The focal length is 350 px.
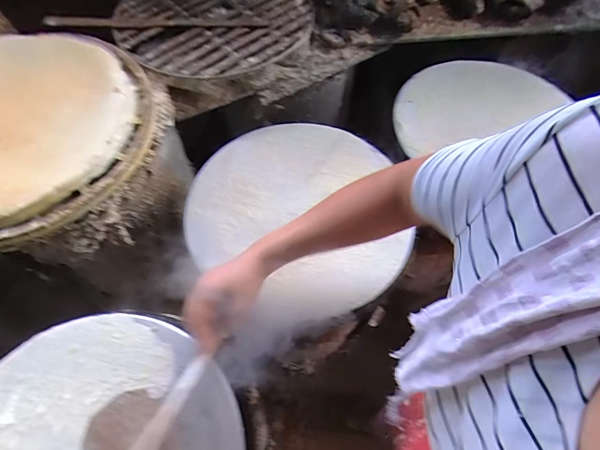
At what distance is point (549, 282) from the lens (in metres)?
0.201

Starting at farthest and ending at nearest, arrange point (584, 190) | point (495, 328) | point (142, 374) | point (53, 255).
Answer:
point (53, 255) → point (142, 374) → point (495, 328) → point (584, 190)

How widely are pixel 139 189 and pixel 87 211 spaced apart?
12.6 centimetres

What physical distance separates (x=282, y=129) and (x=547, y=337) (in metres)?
0.556

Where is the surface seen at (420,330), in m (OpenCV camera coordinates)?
(0.098, 0.085, 0.287)

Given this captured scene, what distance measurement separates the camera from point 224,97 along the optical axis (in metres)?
0.697

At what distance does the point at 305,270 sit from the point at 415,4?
2.008 feet

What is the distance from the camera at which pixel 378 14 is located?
2.425 feet

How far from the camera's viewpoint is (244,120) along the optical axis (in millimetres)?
813

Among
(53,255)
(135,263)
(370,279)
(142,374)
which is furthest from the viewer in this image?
(135,263)

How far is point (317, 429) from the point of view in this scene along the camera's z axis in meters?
1.139

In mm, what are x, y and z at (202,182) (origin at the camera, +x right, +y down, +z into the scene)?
(-167, -73, 605)

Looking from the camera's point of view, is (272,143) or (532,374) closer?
(532,374)

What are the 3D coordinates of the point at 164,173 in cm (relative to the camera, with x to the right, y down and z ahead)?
(-25.5, -9.6, 66.6)

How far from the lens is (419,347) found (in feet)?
0.920

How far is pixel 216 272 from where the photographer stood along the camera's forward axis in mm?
418

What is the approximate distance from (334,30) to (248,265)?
573 mm

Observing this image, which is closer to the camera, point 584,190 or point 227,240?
point 584,190

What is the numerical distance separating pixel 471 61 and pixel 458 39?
2.68 inches

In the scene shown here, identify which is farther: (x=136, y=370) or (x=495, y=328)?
(x=136, y=370)

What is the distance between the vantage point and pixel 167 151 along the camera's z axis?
0.650 metres

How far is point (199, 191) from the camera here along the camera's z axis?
599mm

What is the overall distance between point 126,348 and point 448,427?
1.317ft
